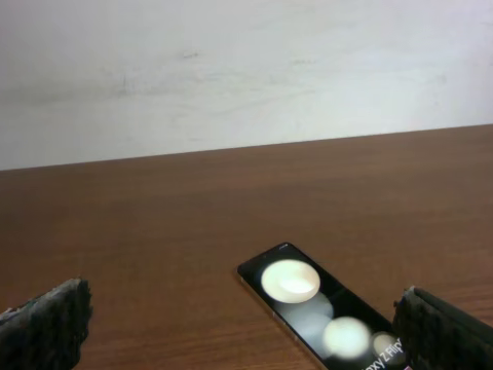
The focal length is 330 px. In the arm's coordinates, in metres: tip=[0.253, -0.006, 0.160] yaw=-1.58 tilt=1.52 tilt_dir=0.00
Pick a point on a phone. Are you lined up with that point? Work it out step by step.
Phone: pixel (344, 332)
Spot straight below the gripper: below the image
Gap right in the image: about 0.063 m
Gap up in the image: about 0.112 m
Image right, in the arm's axes = (cos(yaw), sin(yaw)) = (cos(-1.58), sin(-1.58)) = (-0.009, -1.000)
Image up, in the arm's axes = (-sin(yaw), cos(yaw)) = (1.000, -0.009)
Move = gap right * image right + gap up * image up = 0.063 * (-0.009, -1.000) + 0.112 * (1.000, -0.009) = (0.111, -0.064) m
New position = tip + move = (0.253, -0.006) + (0.111, -0.064) = (0.364, -0.070) m
Distance to move = sqrt(0.111^2 + (-0.064)^2) = 0.128 m
Lined up (within 0.02 m)? 0.128 >= 0.02, so no
